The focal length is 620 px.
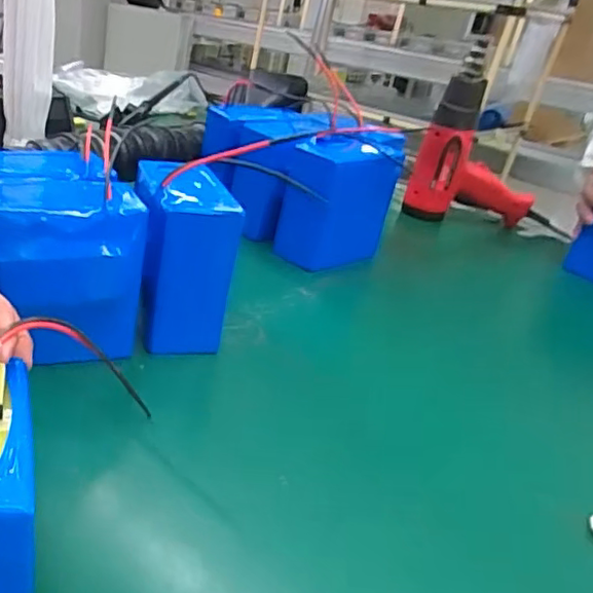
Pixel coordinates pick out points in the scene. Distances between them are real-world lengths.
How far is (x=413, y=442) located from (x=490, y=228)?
0.670 m

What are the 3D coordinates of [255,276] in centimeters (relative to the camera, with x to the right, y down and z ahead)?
(-5.8, -2.2, 78.2)

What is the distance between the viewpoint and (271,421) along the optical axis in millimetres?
540

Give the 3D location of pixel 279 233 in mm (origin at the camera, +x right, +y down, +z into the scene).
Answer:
(-32, -80, 839)

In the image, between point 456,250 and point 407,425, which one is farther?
point 456,250

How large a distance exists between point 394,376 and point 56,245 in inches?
13.54

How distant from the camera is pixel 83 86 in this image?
4.279 ft

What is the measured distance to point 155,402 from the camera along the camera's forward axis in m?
0.522

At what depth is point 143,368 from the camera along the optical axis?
54.4 cm

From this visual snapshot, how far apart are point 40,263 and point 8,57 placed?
0.618 meters

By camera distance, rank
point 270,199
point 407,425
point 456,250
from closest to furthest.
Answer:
point 407,425 → point 270,199 → point 456,250

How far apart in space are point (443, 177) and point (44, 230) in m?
0.753

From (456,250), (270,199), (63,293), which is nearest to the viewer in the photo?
(63,293)

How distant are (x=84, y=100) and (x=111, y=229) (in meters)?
0.960

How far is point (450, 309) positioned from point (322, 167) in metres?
0.235

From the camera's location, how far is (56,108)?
97.3 cm

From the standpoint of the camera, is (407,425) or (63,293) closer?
(63,293)

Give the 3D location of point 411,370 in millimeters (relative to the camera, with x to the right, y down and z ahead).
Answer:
(103, 75, 648)

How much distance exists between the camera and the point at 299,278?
797mm

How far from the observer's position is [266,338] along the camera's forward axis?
642 millimetres

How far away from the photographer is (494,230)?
1.143 m

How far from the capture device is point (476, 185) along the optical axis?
107.5 centimetres
